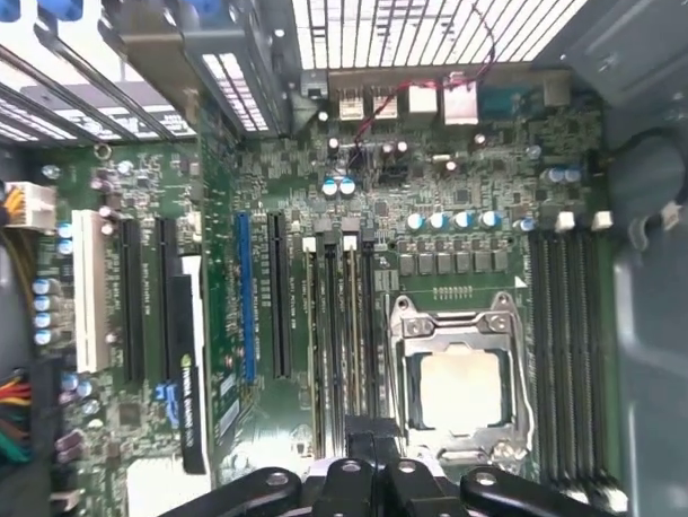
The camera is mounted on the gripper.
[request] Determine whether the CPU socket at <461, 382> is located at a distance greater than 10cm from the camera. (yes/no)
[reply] yes
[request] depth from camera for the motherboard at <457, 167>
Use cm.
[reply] 24.9cm
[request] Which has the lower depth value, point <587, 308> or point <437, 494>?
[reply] point <437, 494>
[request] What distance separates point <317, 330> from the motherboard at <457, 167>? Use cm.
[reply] 11.8cm
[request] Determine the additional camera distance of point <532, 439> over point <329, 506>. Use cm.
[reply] 15.1cm
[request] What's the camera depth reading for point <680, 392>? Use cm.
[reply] 20.7cm
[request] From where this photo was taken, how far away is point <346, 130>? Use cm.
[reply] 24.8cm
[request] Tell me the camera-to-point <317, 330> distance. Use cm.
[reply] 24.5cm
